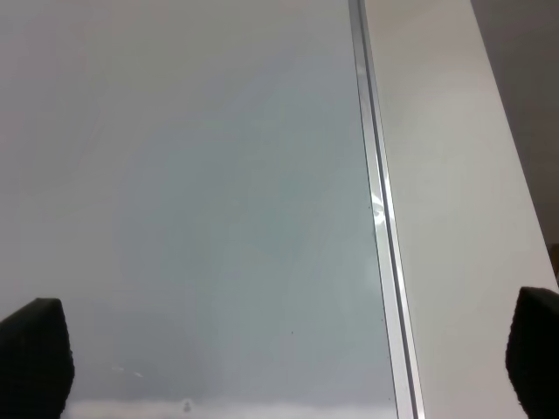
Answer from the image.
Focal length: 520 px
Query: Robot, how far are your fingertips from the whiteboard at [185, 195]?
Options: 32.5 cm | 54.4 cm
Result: 32.5 cm
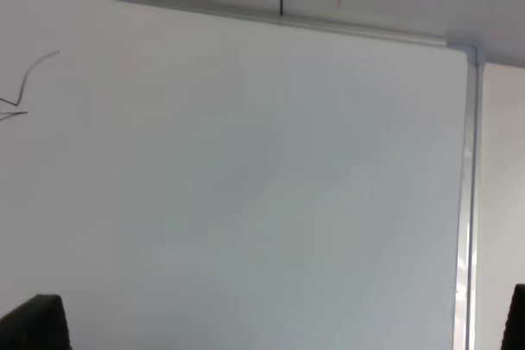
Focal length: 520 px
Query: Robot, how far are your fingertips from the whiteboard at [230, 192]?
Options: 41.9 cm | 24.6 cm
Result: 41.9 cm
